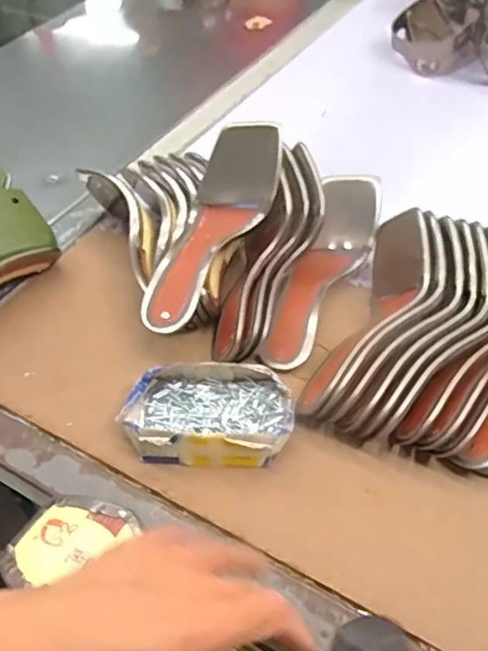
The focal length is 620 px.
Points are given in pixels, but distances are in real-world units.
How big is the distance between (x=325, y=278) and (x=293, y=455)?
202 mm

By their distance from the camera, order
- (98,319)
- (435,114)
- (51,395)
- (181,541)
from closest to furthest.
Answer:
(181,541) < (51,395) < (98,319) < (435,114)

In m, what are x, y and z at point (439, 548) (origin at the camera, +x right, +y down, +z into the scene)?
(0.135, 0.155, 0.416)

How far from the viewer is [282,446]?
0.466 metres

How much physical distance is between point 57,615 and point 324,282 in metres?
0.427

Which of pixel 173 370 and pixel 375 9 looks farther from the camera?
pixel 375 9

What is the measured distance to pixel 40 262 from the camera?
61.9 centimetres

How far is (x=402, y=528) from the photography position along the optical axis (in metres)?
0.428

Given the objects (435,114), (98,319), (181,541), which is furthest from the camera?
(435,114)

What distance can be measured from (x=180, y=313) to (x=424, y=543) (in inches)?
10.32

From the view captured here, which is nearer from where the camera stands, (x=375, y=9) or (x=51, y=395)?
(x=51, y=395)

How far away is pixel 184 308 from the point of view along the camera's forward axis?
0.528 metres

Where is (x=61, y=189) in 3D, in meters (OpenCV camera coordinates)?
(-0.223, -0.161, 0.767)

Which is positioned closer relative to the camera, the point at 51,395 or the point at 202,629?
the point at 202,629

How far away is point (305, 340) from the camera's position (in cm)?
54.8

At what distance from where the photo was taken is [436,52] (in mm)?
943

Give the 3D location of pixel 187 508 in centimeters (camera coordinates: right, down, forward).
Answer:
(-4.2, 13.6, 44.0)

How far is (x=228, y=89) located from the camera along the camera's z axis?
913 millimetres

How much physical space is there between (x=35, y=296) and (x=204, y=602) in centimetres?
42.0

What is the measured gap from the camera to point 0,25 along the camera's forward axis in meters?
1.315

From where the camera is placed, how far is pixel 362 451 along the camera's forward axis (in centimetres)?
47.8

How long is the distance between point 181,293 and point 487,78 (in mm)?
602

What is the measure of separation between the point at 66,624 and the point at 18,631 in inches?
0.76
